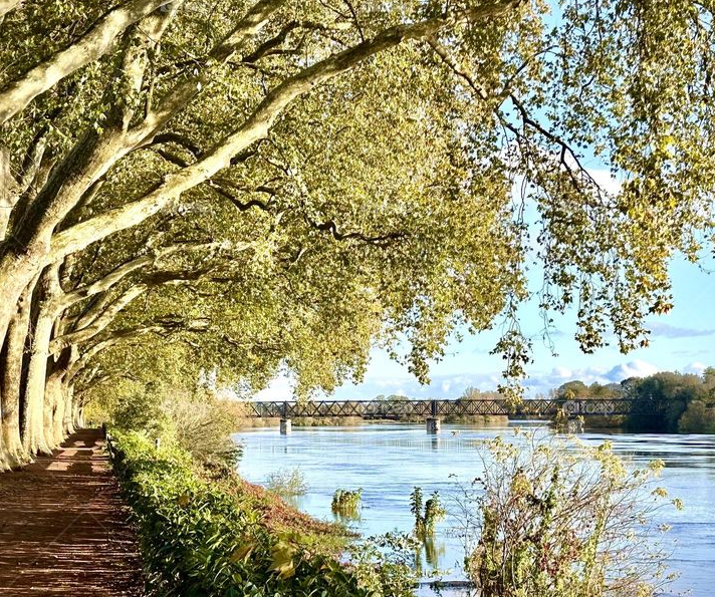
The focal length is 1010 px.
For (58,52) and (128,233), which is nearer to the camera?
(58,52)

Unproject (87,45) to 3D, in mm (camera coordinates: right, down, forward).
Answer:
(-3089, -2899, 11620)

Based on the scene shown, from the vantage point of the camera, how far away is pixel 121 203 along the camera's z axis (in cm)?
2476

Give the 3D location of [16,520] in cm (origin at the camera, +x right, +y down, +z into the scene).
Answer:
(-470, 306, 1393)

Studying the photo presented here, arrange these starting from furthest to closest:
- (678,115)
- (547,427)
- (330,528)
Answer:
(330,528)
(547,427)
(678,115)

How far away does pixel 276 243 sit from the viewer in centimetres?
1945

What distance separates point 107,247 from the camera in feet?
103

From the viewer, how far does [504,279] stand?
17.7 m

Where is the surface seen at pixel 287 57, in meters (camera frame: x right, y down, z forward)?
(-1.22, -4.22, 17.73)

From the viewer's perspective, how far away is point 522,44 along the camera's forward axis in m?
15.4

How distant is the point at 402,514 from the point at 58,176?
1656cm

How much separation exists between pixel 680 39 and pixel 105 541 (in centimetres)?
901

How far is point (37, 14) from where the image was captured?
1381 cm

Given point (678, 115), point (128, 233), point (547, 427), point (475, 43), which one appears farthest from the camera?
point (128, 233)

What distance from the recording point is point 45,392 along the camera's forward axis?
112ft

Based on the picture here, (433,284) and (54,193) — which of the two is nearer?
(54,193)

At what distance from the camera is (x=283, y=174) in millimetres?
18323

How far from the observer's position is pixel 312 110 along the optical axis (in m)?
19.0

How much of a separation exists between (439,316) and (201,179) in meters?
7.96

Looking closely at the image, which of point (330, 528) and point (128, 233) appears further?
point (128, 233)

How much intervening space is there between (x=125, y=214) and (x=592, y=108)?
7097mm

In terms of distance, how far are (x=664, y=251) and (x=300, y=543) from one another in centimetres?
726

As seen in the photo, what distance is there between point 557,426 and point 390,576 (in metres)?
4.47
